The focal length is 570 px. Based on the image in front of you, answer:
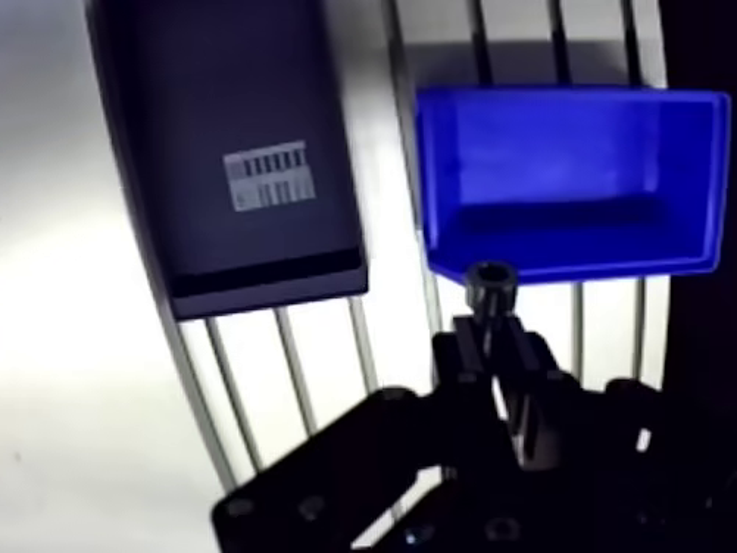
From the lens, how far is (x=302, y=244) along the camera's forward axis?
34.8 cm

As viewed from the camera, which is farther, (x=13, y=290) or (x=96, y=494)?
(x=96, y=494)

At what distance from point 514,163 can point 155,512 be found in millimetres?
391

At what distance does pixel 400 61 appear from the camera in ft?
1.051

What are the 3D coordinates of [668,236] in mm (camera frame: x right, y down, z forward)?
(187, -26, 316)

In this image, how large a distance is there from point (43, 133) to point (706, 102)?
1.308 ft

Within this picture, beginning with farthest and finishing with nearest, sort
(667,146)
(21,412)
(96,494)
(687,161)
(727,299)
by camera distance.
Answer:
(727,299) > (96,494) > (21,412) > (667,146) > (687,161)

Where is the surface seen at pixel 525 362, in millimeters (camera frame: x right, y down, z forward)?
(42, 23, 145)

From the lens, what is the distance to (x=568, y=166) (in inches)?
13.26

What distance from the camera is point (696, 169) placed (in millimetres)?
286

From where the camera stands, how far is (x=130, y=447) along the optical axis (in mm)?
399

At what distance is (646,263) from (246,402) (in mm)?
284

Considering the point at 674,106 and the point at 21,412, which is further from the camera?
the point at 21,412

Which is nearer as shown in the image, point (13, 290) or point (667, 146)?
point (667, 146)

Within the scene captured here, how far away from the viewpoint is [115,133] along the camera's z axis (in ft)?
1.029

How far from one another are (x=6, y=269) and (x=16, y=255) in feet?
0.054

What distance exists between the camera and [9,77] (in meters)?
0.297

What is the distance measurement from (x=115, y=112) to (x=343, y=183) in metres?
0.149

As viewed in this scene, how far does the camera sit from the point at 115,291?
35.2 centimetres

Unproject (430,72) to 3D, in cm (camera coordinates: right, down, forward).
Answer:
(3.6, -12.1, 31.8)

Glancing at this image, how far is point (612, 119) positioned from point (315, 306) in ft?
0.751

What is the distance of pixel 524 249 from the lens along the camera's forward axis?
31.3 cm

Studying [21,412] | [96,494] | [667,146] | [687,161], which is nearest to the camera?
[687,161]
